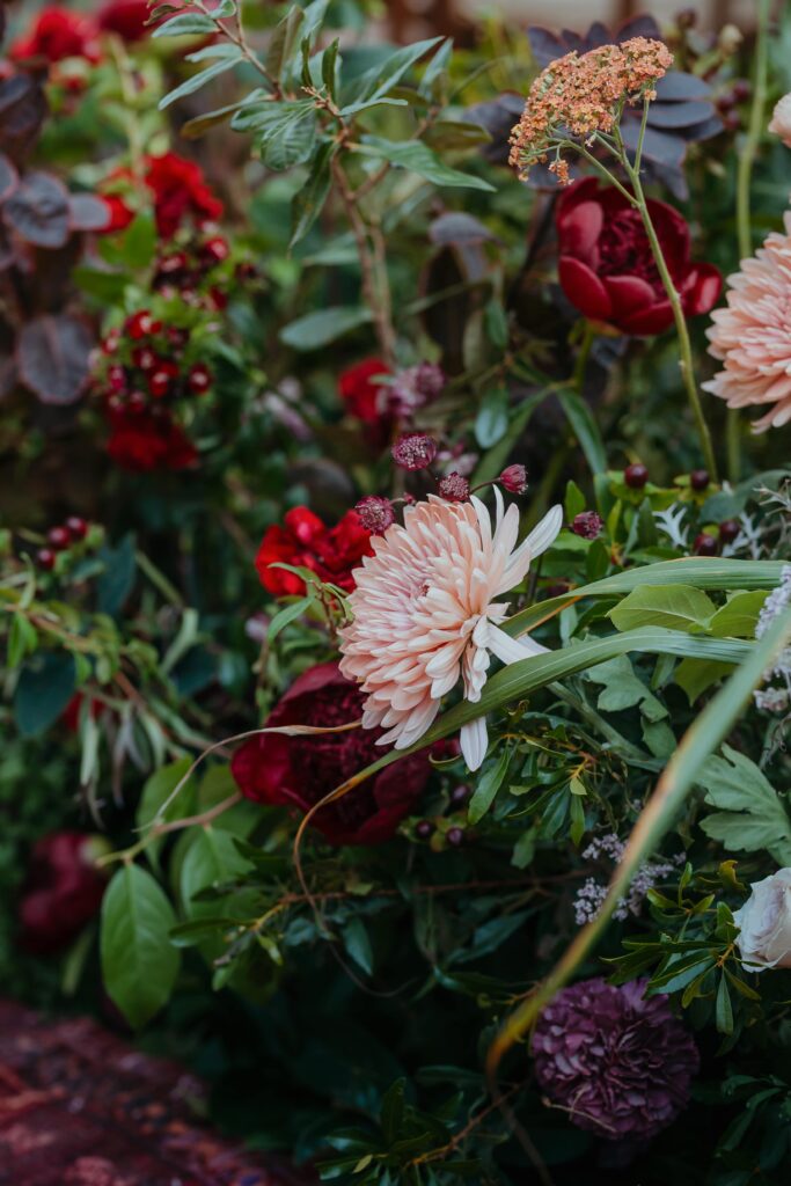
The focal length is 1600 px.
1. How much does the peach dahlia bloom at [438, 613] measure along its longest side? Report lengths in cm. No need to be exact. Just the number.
10
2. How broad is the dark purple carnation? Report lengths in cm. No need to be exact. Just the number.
7
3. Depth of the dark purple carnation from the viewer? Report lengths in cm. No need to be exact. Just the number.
61
